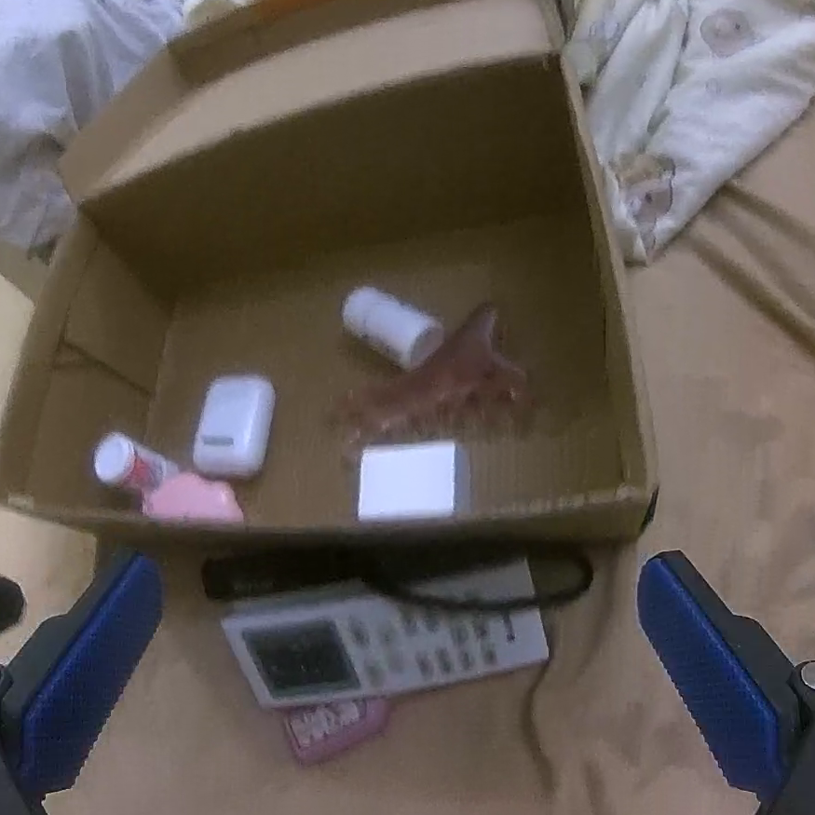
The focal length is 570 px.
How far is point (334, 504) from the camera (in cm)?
26.6
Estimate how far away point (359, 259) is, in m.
0.33
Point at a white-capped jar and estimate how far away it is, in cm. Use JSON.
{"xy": [374, 317], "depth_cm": 27.4}
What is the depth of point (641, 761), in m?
0.16
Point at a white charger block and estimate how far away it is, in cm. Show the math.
Location: (400, 481)
Opposite edges: (359, 482), (462, 478)
Size in the image = sqrt((462 - 359)^2 + (482 - 478)^2) = 103 px
Actual size: about 4.4 cm
Distance = focal length * actual size / size in the image = 570 * 4.4 / 103 = 24.3 cm
